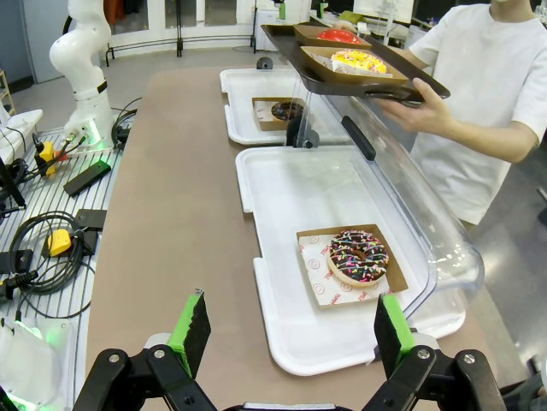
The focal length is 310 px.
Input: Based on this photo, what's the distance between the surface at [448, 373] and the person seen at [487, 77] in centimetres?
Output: approximately 72.6 centimeters
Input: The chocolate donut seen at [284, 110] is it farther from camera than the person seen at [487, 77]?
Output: yes
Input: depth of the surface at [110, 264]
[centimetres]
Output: approximately 44.5 centimeters
